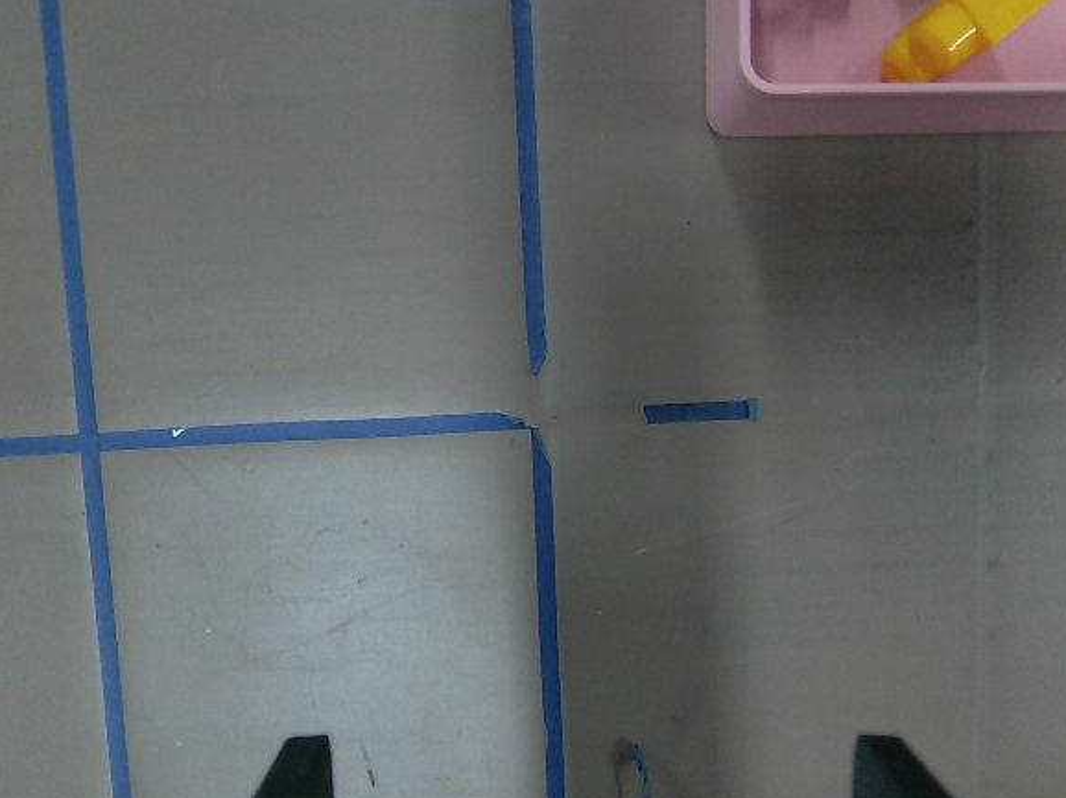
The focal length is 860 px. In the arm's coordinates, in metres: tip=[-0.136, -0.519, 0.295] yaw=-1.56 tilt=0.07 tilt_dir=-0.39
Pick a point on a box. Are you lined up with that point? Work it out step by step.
Box: pixel (860, 111)
Where the gripper would land: (545, 520)
Gap right in the picture ≈ 0.148 m
Gap up in the picture ≈ 0.197 m
Picture right, in the arm's axes = (cos(yaw), sin(yaw)) = (cos(-1.56), sin(-1.56)) = (0.011, -1.000)
Picture up, in the arm's axes = (-sin(yaw), cos(yaw)) = (1.000, 0.011)
Move = gap right × picture right + gap up × picture up = 0.148 × (0.011, -1.000) + 0.197 × (1.000, 0.011) = (0.199, -0.146) m
Target = tip + move = (-0.136, -0.519) + (0.199, -0.146) = (0.063, -0.665) m
Distance to move = √(0.199² + (-0.146)²) = 0.247 m
Lined up (within 0.02 m)? 0.247 ≥ 0.02, so no
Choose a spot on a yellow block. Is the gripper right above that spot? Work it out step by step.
Yellow block: pixel (961, 37)
Where the gripper would land: (545, 520)
Gap right in the picture ≈ 0.194 m
Gap up in the picture ≈ 0.230 m
Picture right, in the arm's axes = (cos(yaw), sin(yaw)) = (cos(-1.56), sin(-1.56)) = (0.011, -1.000)
Picture up, in the arm's axes = (-sin(yaw), cos(yaw)) = (1.000, 0.011)
Move = gap right × picture right + gap up × picture up = 0.194 × (0.011, -1.000) + 0.230 × (1.000, 0.011) = (0.232, -0.191) m
Target = tip + move = (-0.136, -0.519) + (0.232, -0.191) = (0.096, -0.710) m
Distance to move = √(0.232² + (-0.191)²) = 0.301 m
Lined up (within 0.02 m)? 0.301 ≥ 0.02, so no
